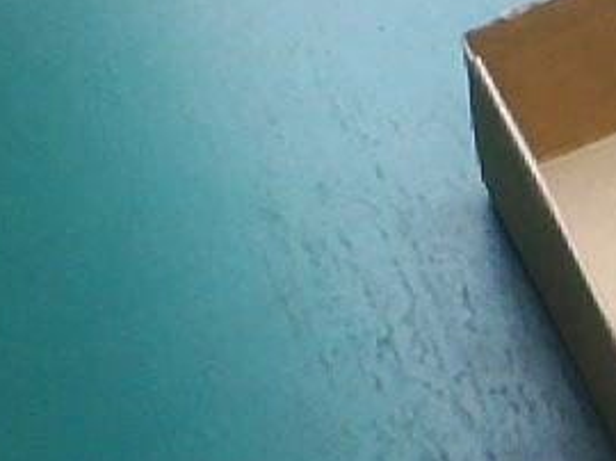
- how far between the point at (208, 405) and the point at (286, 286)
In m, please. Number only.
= 0.063
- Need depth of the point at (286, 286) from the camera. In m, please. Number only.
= 0.503
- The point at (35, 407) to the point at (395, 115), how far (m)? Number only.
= 0.212
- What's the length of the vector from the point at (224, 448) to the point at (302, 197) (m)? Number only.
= 0.122
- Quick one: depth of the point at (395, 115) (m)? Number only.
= 0.529
